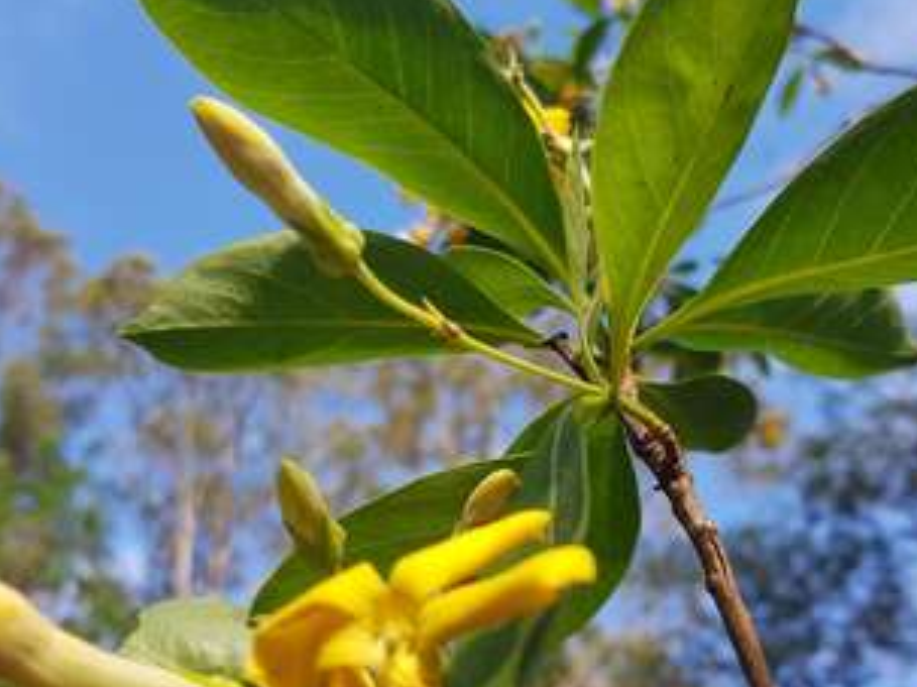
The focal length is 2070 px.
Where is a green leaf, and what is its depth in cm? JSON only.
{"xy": [697, 89], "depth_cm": 28.1}
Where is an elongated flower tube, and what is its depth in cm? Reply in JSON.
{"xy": [43, 649], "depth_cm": 23.6}
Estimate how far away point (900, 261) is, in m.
0.296
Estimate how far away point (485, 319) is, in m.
0.333
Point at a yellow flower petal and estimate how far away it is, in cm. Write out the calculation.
Pixel: (506, 594)
Edges: (422, 631), (591, 558)
Size in pixels = √((591 − 422)² + (631 − 558)²) = 184 px
True size ≈ 1.9 cm
Depth = focal length × true size ÷ size in pixels = 2070 × 1.9 ÷ 184 = 21.4 cm
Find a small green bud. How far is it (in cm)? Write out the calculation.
Pixel: (279, 183)
Edges: (195, 98), (358, 264)
Size in pixels = √((358 − 195)² + (264 − 98)²) = 233 px
True size ≈ 3.1 cm
Depth = focal length × true size ÷ size in pixels = 2070 × 3.1 ÷ 233 = 27.5 cm
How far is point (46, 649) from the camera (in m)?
0.236
